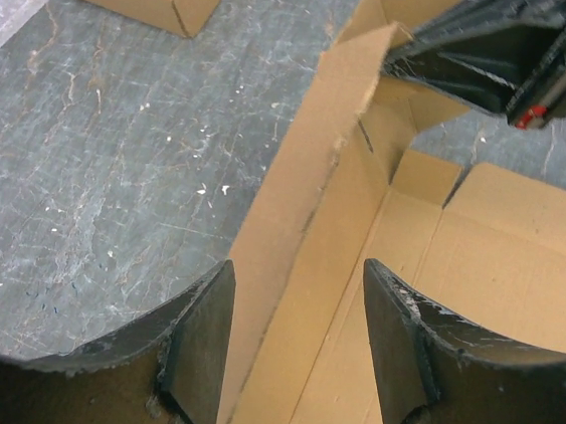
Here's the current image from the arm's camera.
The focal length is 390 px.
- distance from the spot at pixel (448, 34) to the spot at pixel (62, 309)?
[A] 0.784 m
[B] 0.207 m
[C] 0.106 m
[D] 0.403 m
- D
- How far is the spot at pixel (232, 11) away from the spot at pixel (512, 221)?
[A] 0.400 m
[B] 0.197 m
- A
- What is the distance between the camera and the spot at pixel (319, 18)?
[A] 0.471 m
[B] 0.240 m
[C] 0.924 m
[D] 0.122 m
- A
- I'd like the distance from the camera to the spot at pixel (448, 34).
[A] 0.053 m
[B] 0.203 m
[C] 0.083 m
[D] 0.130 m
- B
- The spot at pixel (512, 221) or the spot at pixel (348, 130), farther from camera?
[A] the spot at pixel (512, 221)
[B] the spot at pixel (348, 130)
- A
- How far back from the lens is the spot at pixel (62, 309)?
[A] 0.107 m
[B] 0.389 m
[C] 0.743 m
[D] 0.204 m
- B
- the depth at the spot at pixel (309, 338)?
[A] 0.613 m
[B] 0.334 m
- B
